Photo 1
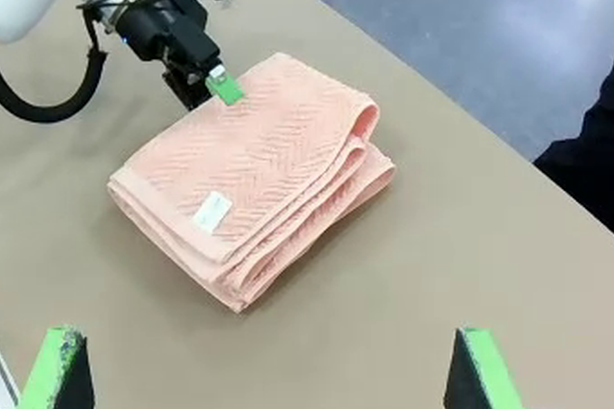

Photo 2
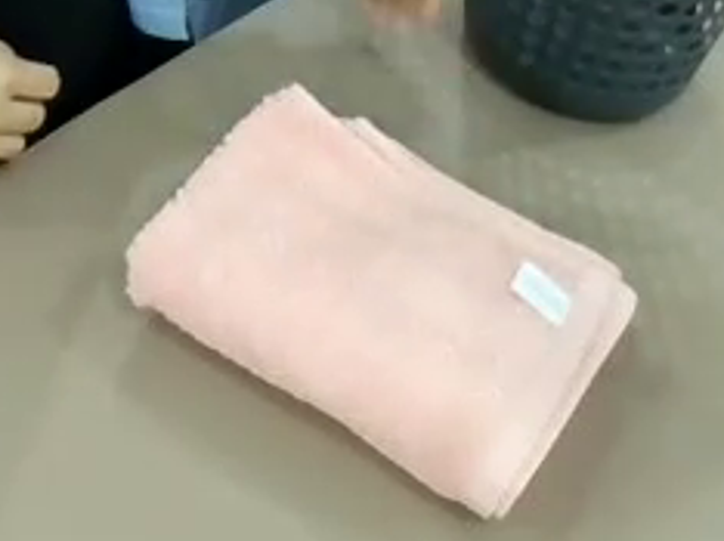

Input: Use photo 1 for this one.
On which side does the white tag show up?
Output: Left.
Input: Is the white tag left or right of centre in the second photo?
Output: Right.
